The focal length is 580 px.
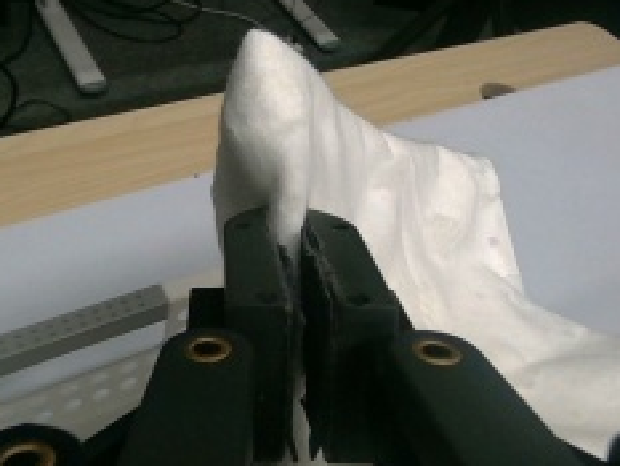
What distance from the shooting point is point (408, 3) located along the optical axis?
168.5 centimetres

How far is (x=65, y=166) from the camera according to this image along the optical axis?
39.7cm

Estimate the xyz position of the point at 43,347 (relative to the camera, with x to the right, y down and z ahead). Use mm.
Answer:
(-107, 46, 220)

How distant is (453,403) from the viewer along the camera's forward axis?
6.5 cm

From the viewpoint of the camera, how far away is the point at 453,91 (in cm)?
58.0

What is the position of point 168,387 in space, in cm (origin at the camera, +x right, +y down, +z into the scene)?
(-1.6, 1.7, 6.4)

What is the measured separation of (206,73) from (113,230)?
128.0 centimetres

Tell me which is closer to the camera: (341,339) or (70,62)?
(341,339)

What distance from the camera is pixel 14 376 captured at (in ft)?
0.738

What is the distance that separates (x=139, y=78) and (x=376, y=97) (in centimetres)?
108.4

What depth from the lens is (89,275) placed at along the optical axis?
326 mm

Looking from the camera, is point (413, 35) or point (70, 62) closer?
point (70, 62)

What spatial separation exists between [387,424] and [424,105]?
50.9 cm

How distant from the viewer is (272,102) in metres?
0.108

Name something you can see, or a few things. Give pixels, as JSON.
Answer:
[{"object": "garment", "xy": [363, 174]}]

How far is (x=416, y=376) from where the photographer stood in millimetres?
70

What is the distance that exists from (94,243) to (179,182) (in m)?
0.076

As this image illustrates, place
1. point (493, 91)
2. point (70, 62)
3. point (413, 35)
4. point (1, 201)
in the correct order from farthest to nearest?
point (413, 35)
point (70, 62)
point (493, 91)
point (1, 201)
